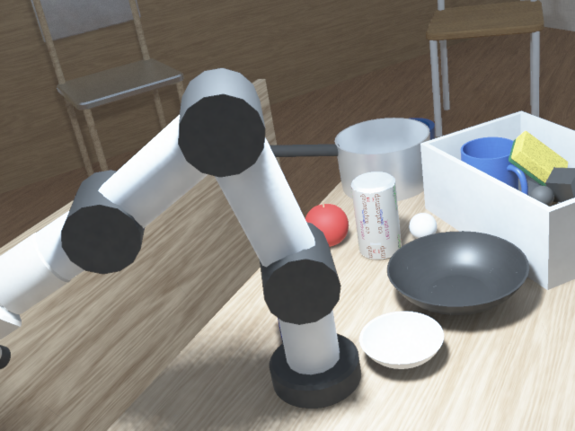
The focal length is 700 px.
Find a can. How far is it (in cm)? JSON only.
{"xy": [376, 215], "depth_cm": 102.9}
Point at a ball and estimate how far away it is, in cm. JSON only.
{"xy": [422, 225], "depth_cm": 107.5}
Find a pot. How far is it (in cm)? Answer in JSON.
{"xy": [374, 142], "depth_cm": 135.2}
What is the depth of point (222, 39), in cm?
346.1
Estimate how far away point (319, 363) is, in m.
0.804
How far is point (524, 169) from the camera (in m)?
1.047
